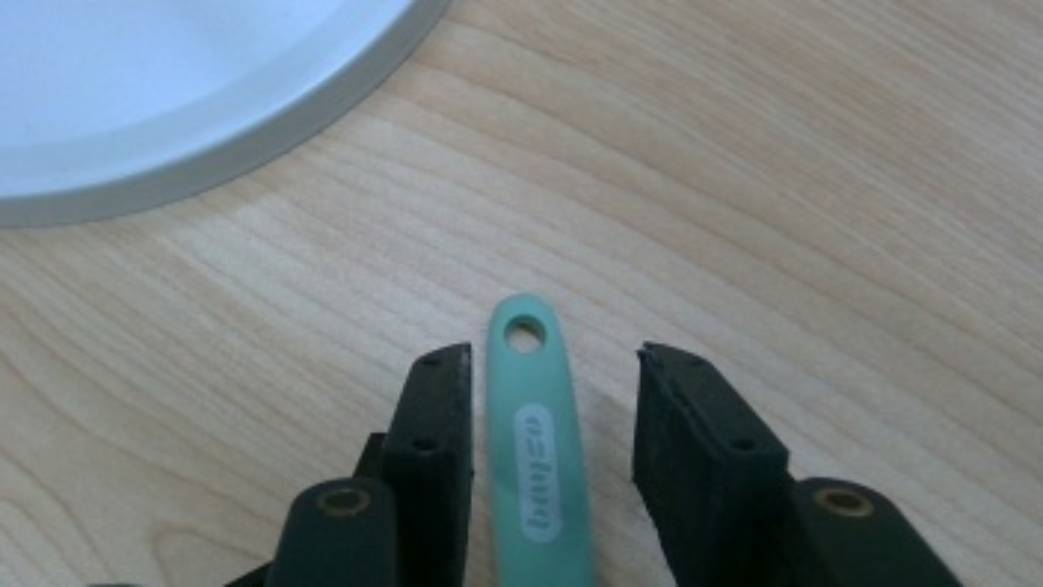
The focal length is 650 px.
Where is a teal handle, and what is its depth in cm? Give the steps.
Pixel: (543, 561)
Endpoints: (492, 507), (583, 500)
Apparent size = sqrt((583 - 492)^2 + (507 - 500)^2) = 91 px
True size ≈ 1.7 cm
Depth = focal length * true size / apparent size = 650 * 1.7 / 91 = 12.1 cm
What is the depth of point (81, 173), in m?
0.129
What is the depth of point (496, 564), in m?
0.117
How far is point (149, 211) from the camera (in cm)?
13.8
